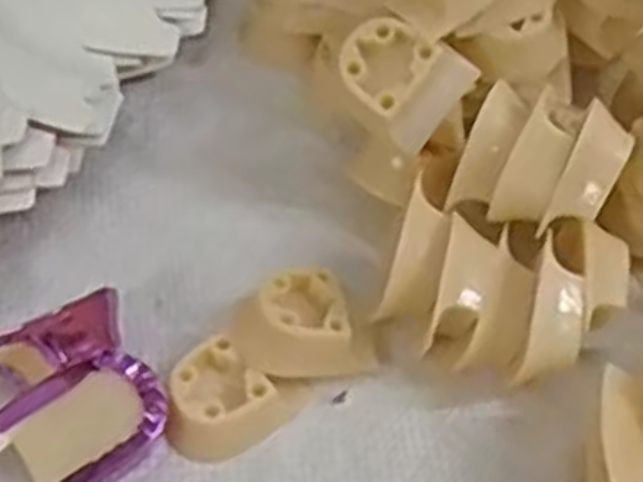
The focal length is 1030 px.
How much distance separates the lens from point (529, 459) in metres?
0.33

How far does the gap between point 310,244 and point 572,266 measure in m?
0.10

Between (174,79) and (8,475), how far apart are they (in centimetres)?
17.6

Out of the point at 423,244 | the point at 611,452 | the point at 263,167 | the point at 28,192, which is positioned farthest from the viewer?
the point at 263,167

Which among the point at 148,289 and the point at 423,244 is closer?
the point at 423,244

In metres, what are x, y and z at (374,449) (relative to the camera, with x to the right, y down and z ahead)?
(0.018, 0.069, 0.341)

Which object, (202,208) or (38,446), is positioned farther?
(202,208)

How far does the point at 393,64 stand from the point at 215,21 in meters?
0.12

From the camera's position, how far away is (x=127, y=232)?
390 millimetres

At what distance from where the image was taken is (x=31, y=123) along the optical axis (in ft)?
1.22

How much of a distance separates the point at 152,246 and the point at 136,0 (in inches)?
4.38

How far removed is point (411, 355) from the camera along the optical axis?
0.35 m

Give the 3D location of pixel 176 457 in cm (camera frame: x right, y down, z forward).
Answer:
(-4.7, 7.1, 34.2)

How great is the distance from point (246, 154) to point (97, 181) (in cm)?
5.9

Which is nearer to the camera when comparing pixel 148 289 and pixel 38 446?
pixel 38 446

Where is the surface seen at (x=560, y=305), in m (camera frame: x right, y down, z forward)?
(0.074, 0.020, 0.317)

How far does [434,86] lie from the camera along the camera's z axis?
0.35 m

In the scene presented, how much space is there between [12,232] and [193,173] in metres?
0.07

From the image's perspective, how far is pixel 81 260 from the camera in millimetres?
383

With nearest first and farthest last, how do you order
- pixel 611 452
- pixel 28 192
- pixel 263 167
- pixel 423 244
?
pixel 611 452 → pixel 423 244 → pixel 28 192 → pixel 263 167

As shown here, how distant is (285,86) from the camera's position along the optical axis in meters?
0.43

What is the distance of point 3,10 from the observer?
0.41 metres

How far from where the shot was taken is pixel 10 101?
0.37m
